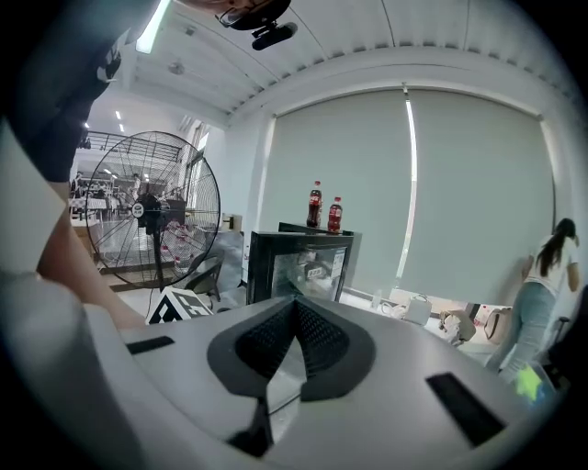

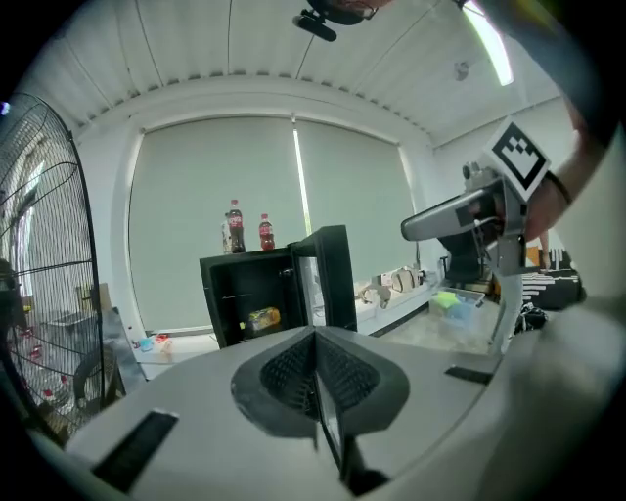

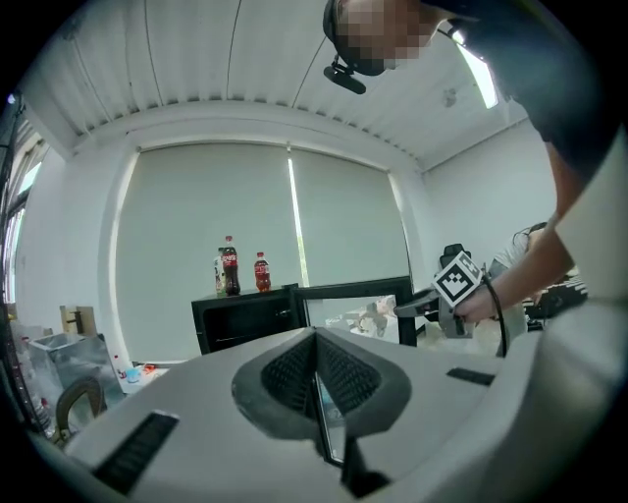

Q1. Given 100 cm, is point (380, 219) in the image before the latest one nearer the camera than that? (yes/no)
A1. no

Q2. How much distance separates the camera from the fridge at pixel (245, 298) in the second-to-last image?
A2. around 67 cm

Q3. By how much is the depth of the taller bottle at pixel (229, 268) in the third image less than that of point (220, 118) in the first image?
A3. 148 cm

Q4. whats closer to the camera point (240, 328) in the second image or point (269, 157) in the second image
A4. point (240, 328) in the second image

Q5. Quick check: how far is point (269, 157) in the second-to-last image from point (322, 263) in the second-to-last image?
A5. around 151 cm

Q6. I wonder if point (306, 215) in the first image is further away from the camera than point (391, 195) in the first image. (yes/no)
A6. yes

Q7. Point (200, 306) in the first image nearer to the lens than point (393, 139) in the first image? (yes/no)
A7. yes

